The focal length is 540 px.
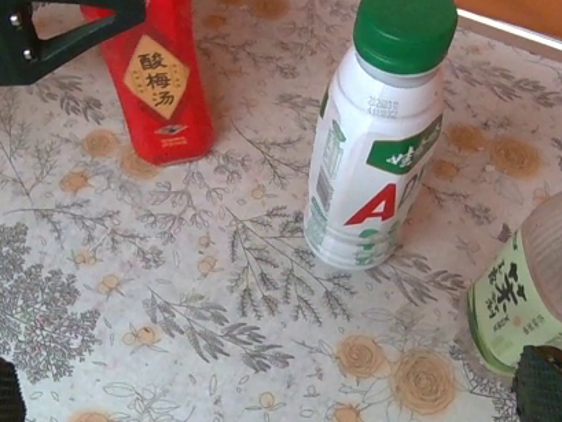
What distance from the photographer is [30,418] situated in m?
0.32

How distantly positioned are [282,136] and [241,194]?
63 millimetres

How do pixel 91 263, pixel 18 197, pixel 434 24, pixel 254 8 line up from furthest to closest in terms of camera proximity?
1. pixel 254 8
2. pixel 18 197
3. pixel 91 263
4. pixel 434 24

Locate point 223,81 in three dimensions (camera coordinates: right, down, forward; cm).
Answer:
(-5.0, -11.2, 45.9)

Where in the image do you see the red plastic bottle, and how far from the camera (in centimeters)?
(153,72), 32.6 centimeters

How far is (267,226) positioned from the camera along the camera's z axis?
391mm

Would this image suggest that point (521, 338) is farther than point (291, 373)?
No

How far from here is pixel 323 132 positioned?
27.6 cm

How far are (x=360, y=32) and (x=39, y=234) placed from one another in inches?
11.09

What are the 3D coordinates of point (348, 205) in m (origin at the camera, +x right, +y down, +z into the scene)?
(0.037, -0.003, 0.298)

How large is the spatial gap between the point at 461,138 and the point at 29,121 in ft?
1.16

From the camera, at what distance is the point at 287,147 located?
425mm

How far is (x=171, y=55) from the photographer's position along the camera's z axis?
0.32 metres

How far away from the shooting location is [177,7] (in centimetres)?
29.1

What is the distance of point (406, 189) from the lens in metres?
0.28

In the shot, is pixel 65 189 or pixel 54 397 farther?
pixel 65 189

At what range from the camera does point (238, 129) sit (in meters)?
0.43

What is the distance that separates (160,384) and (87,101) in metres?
0.25
